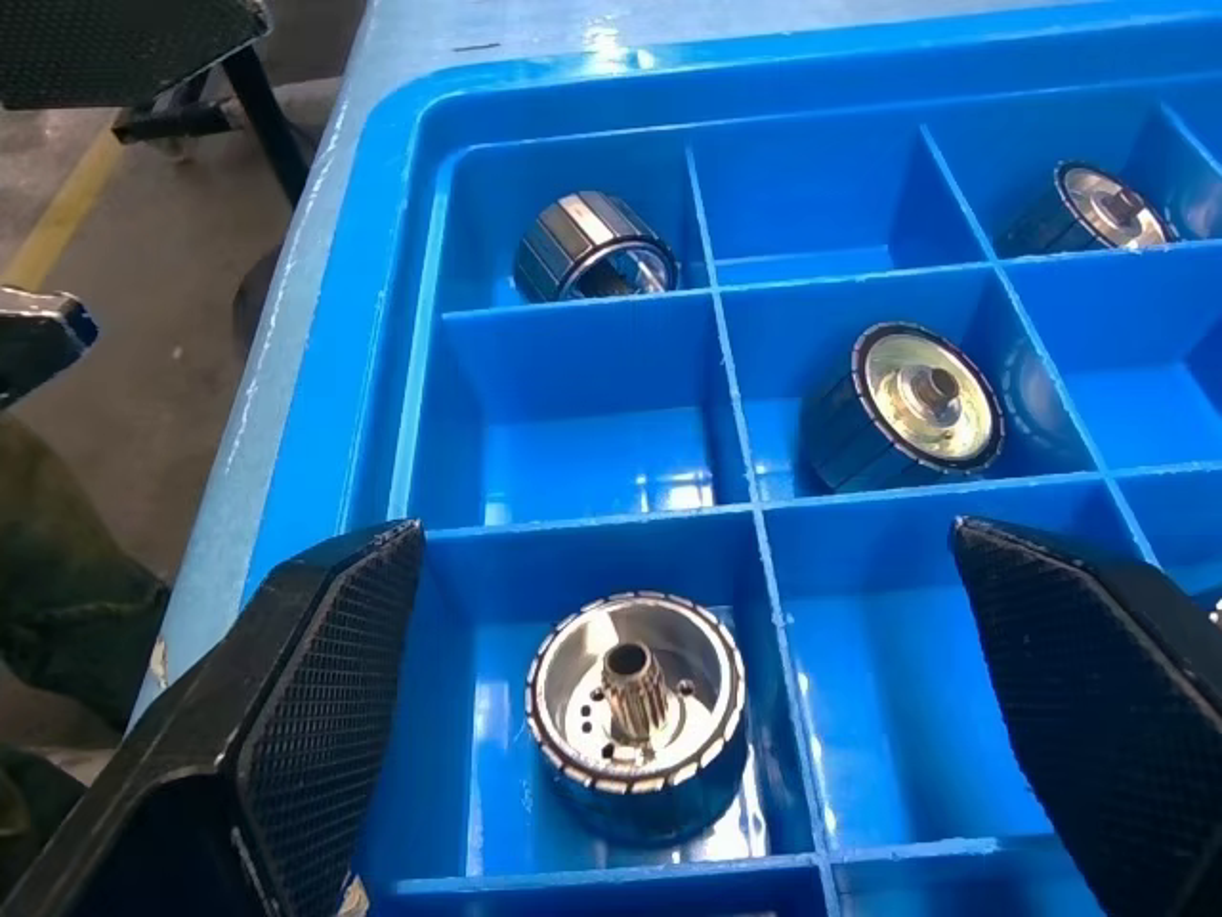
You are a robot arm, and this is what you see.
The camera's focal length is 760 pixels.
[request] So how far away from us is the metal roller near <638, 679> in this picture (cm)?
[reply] Around 11.7 centimetres.
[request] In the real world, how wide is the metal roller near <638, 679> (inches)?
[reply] roughly 1.3 inches
